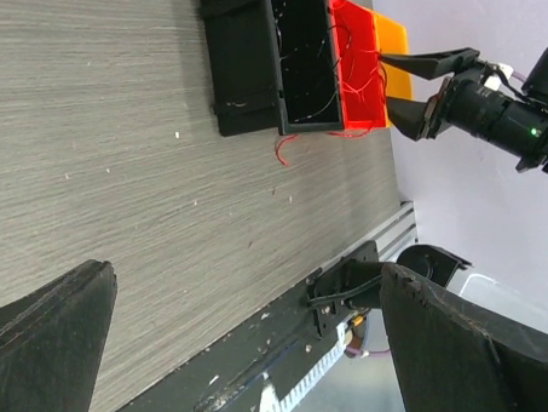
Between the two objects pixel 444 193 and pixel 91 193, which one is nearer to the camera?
pixel 91 193

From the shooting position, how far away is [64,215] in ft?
1.04

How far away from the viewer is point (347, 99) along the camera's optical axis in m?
0.59

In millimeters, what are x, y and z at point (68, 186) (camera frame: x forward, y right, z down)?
(320, -141, -14)

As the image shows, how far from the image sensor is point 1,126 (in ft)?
0.93

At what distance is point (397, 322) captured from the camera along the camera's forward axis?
129mm

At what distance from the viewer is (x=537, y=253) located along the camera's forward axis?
2.668ft

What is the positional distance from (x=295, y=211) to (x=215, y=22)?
0.23 meters

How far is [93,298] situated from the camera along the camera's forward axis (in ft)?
0.41

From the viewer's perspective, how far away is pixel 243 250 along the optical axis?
1.563ft

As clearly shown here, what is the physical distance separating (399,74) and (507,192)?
0.947ft

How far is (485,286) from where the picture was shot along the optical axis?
21.17 inches

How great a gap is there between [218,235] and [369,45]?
31.8 cm

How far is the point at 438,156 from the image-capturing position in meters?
0.86

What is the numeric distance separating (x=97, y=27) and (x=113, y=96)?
0.05m

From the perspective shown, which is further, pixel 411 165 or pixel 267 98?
pixel 411 165

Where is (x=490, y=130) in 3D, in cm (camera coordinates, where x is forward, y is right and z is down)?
(53.6, 24.1, -8.4)

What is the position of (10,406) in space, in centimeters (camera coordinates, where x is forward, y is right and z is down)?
(8.1, -4.6, 3.5)

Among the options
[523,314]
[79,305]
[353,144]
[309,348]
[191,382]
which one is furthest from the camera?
[353,144]

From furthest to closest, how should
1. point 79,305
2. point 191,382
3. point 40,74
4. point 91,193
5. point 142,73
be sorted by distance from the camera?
point 191,382, point 142,73, point 91,193, point 40,74, point 79,305

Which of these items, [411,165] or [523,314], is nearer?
[523,314]

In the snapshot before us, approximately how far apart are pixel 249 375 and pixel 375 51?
405 millimetres

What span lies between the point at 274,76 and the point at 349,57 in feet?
0.73
